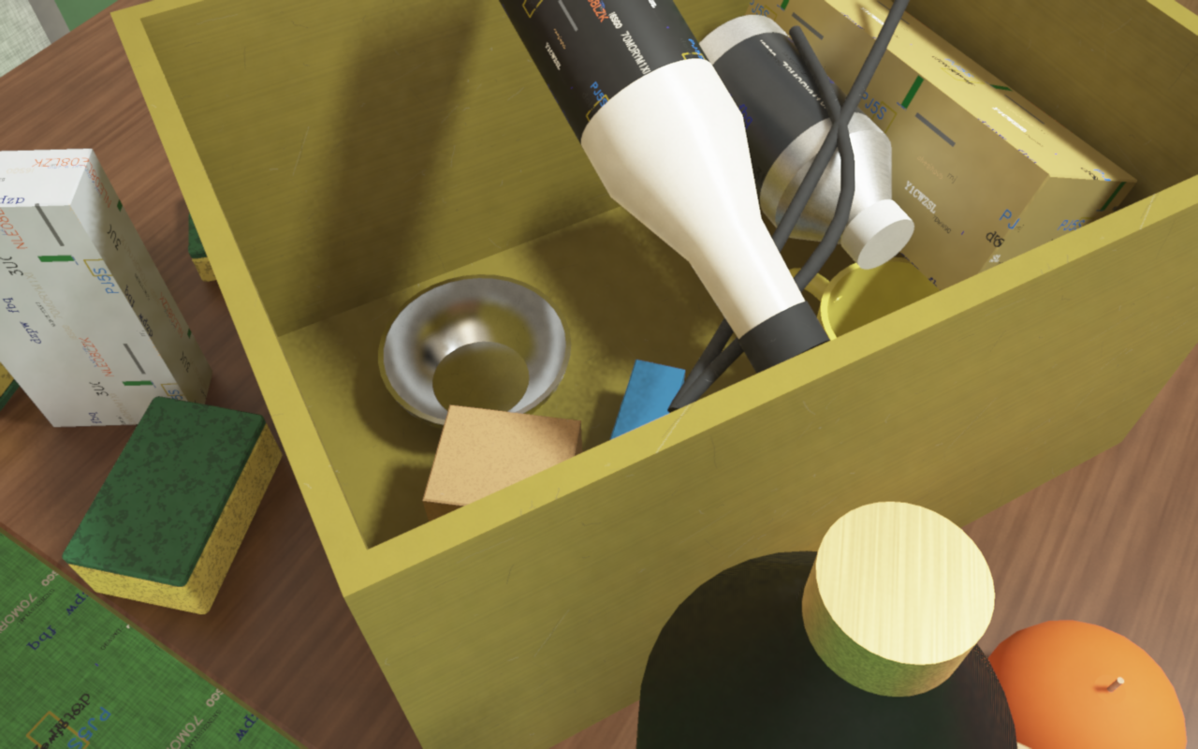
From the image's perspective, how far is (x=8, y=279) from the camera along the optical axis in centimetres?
46.6

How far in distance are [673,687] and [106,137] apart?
65.3cm

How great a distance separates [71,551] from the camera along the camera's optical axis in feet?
1.56

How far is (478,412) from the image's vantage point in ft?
1.60

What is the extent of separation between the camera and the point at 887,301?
51.1 centimetres

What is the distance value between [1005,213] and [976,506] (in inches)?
6.08

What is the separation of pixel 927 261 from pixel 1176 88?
12.3 centimetres

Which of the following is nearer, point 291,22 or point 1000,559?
point 291,22

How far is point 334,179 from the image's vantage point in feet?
1.75

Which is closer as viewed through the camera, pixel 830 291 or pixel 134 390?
pixel 830 291

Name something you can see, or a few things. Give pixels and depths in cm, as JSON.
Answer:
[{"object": "sponge", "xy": [176, 505], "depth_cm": 49.1}, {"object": "bowl", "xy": [474, 348], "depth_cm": 58.7}]

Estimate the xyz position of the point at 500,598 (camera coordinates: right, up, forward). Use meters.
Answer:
(-0.031, -0.071, 0.316)

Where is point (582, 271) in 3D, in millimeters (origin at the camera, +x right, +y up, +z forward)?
(-10, 64, 627)

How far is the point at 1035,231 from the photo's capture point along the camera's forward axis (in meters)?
0.45

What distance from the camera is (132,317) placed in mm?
491

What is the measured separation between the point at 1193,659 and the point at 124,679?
1.38m

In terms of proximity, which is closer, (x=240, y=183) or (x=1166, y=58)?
(x=1166, y=58)

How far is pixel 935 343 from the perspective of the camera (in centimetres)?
33.3
